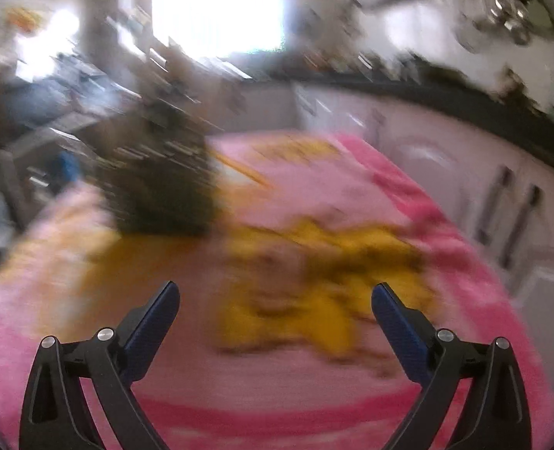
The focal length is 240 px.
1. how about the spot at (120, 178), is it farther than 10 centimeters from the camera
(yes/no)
yes
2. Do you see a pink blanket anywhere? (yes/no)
yes
